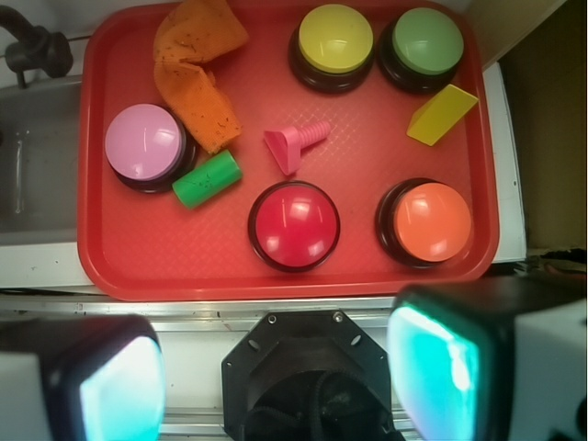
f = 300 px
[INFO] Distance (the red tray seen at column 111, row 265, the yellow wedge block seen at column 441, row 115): 352 mm
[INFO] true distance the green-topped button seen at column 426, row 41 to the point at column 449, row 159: 119 mm
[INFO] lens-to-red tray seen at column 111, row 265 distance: 300 mm
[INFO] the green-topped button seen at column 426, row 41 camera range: 281 mm
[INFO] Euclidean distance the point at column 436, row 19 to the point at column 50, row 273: 473 mm
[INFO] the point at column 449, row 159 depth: 310 mm
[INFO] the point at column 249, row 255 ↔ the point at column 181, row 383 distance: 143 mm
